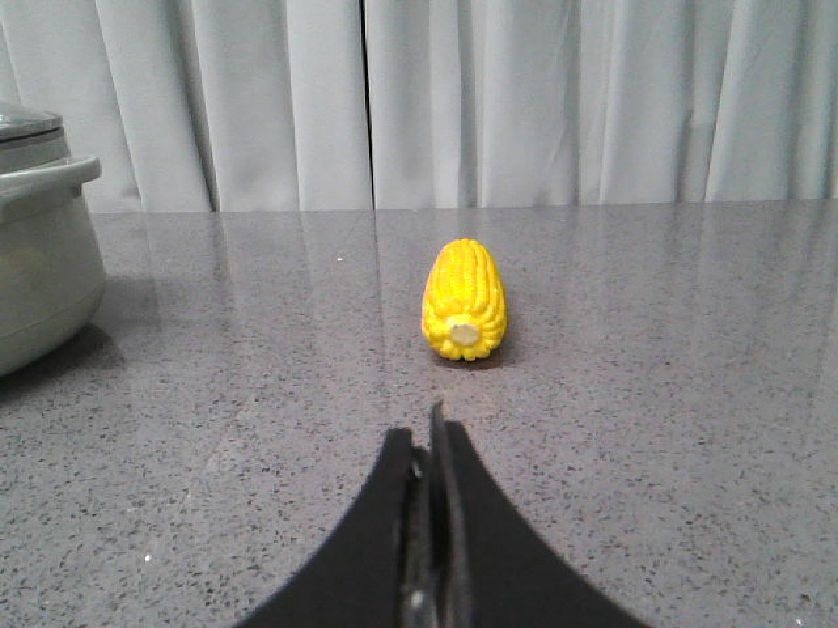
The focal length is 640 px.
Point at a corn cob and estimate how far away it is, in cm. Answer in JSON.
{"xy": [464, 297], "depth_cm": 37.4}
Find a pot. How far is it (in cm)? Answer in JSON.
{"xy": [41, 247], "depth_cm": 36.7}
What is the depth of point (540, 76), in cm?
70.3
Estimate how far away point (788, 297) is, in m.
0.464
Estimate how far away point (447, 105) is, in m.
0.725
